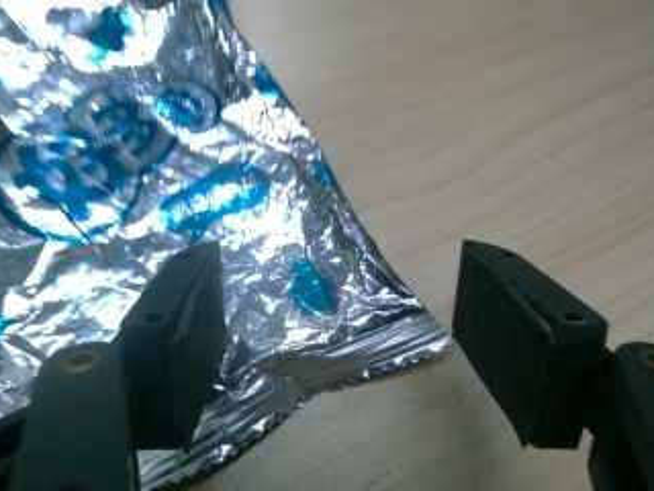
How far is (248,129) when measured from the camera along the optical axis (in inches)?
5.28

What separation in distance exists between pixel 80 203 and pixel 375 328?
85 mm

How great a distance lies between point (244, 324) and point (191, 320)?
33 mm

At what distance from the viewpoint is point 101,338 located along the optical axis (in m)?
0.088

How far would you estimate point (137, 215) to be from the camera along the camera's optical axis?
118mm

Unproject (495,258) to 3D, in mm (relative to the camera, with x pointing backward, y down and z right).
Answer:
(-90, 3, 33)

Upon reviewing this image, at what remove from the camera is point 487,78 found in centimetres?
17.3

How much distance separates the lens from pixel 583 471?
105 mm

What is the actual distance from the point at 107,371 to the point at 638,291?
141 millimetres

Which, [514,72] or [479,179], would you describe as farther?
[514,72]

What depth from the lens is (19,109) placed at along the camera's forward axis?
0.412 ft

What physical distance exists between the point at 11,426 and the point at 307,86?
13.4 cm

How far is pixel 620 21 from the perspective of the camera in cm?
20.5

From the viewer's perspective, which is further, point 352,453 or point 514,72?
point 514,72

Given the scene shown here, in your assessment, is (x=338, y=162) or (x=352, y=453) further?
(x=338, y=162)

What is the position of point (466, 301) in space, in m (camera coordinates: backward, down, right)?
(-0.094, 0.012, 0.029)

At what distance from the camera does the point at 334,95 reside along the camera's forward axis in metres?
0.157

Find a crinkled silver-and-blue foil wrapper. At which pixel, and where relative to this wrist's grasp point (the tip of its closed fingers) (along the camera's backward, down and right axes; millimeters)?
[119, 195], offset (-6, -22, -60)
